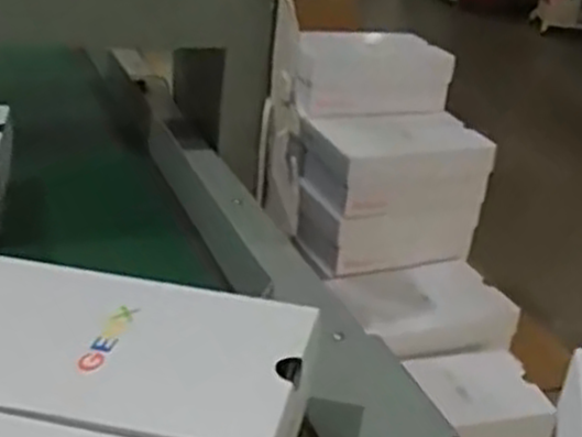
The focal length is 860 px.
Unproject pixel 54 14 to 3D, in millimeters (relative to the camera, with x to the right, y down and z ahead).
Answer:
(-310, -267, 1160)

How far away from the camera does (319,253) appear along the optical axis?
68.77 inches

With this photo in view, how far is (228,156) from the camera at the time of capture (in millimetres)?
1332

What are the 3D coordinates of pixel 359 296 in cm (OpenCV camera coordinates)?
(12.2, 14.0, 154.8)

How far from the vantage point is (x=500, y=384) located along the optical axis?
1421 mm

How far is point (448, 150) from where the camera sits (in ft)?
5.213

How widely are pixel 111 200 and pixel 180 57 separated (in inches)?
11.85

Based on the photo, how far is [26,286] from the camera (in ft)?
2.100

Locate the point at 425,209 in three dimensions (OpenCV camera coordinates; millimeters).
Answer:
(248, -16, 1588)

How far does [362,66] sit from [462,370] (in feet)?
2.059

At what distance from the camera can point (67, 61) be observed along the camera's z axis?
1.351m

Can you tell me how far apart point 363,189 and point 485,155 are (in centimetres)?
24.5

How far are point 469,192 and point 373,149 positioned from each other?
0.672 feet

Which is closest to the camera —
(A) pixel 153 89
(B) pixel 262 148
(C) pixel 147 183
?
(C) pixel 147 183

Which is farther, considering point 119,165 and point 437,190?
point 437,190

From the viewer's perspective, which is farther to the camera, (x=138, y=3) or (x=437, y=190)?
(x=437, y=190)

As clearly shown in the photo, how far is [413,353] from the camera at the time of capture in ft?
4.735

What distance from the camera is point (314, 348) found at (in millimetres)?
628

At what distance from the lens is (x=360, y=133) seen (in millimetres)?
1689

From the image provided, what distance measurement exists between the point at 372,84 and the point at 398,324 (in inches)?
19.65

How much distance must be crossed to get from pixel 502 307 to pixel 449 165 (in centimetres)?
27.5

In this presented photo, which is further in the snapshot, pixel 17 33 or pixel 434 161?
pixel 434 161

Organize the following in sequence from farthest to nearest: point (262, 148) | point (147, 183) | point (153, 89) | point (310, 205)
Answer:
1. point (310, 205)
2. point (153, 89)
3. point (262, 148)
4. point (147, 183)
